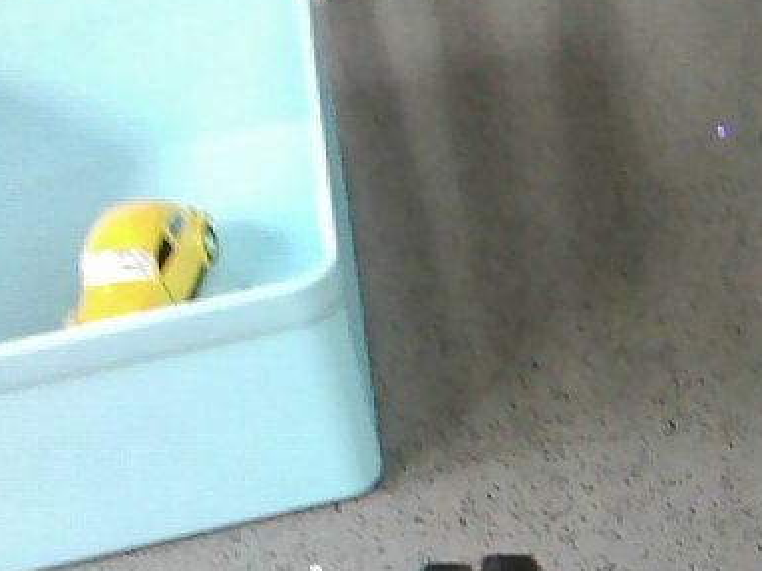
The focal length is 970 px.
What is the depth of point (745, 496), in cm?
33.2
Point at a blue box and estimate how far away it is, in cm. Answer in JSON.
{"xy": [32, 442], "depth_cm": 30.8}
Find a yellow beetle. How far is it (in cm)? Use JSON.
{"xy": [148, 253], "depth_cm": 43.0}
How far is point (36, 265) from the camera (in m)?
0.501
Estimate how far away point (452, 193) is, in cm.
50.3
